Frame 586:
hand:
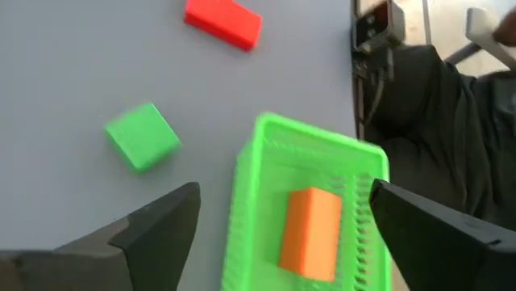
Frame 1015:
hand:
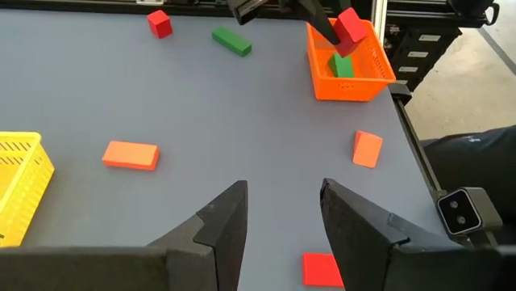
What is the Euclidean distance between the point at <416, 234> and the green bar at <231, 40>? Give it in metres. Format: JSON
{"result_m": 0.465}

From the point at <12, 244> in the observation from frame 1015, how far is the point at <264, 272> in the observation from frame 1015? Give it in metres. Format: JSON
{"result_m": 0.262}

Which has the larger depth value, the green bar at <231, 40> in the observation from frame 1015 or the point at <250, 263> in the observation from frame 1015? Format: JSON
{"result": "green bar at <231, 40> in the observation from frame 1015"}

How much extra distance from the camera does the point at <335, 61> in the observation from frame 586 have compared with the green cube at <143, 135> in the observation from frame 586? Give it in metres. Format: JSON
{"result_m": 0.142}

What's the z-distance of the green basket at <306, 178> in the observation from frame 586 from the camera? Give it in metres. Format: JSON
{"result_m": 0.246}

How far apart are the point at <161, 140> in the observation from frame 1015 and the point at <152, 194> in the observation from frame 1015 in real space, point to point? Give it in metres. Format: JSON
{"result_m": 0.078}

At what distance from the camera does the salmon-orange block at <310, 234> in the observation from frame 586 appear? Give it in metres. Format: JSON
{"result_m": 0.200}

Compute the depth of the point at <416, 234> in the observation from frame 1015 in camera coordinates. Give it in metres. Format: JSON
{"result_m": 0.061}

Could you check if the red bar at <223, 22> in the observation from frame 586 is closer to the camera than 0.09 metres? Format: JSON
{"result": false}

